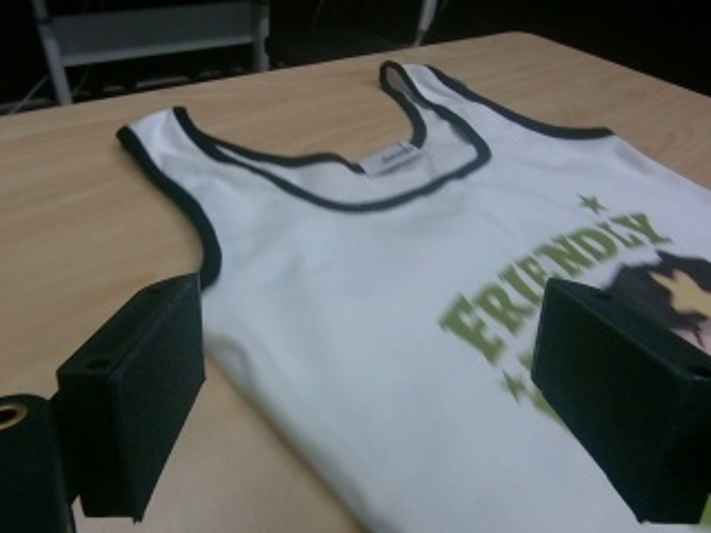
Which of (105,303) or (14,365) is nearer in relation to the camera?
(14,365)

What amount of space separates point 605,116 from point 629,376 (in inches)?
16.62

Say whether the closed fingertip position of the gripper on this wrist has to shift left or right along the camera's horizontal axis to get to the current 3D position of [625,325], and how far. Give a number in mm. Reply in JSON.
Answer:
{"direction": "right", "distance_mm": 43}

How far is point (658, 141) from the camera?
0.409 m

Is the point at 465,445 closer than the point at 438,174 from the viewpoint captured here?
Yes

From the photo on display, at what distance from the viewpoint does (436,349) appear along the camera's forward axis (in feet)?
0.659

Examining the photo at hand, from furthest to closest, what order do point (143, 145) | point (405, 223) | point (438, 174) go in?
point (438, 174)
point (143, 145)
point (405, 223)

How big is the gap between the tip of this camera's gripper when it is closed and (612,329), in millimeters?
51

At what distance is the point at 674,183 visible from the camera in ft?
1.116

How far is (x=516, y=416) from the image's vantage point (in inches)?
7.21

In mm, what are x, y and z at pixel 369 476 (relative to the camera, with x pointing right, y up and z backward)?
(4, -67, -155)

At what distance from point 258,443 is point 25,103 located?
198.2cm

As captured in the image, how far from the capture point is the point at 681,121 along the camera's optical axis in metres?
0.449

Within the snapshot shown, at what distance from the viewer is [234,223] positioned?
248 millimetres

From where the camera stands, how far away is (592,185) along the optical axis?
328 millimetres

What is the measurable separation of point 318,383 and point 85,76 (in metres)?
2.051

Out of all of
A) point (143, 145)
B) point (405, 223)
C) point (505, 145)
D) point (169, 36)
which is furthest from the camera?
point (169, 36)

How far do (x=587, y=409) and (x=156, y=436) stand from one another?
7.5 centimetres

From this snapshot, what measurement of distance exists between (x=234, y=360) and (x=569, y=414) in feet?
0.418

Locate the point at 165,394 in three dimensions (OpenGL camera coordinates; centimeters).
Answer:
(-3.2, -2.2, -8.0)

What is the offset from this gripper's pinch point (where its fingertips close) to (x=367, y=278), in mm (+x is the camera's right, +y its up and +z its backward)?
(4, 2, -118)

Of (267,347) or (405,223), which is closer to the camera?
(267,347)

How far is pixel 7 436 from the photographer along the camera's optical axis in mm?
55

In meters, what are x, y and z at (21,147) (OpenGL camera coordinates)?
(-0.205, 0.073, -0.280)

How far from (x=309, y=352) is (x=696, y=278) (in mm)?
213

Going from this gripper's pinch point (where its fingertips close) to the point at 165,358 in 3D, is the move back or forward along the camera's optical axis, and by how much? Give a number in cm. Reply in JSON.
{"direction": "back", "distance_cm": 3.4}

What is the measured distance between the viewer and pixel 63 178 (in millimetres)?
261
